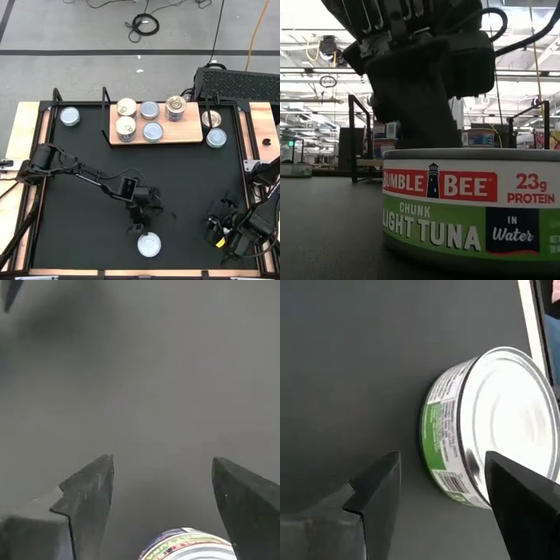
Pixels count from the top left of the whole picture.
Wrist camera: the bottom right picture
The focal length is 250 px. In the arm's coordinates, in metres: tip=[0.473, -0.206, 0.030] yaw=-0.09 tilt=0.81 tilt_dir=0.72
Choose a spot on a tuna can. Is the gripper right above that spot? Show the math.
Tuna can: pixel (494, 428)
Spot straight below the gripper: (408, 468)
Error right in the picture: about 0.026 m
Error up in the picture: about 0.018 m
Picture right, in the arm's axes = (cos(yaw), sin(yaw)) = (cos(-0.09), sin(-0.09)) = (0.996, -0.090)
Picture up, in the arm's axes = (-sin(yaw), cos(yaw)) = (0.090, 0.996)
Move = error right * picture right + error up * picture up = 0.026 * (0.996, -0.090) + 0.018 * (0.090, 0.996) = (0.028, 0.016) m
Target = tip + move = (0.473, -0.206) + (0.028, 0.016) = (0.501, -0.190) m
Length of the move = sqrt(0.028^2 + 0.016^2) = 0.032 m
Lined up (within 0.02 m)? 0.032 >= 0.02, so no
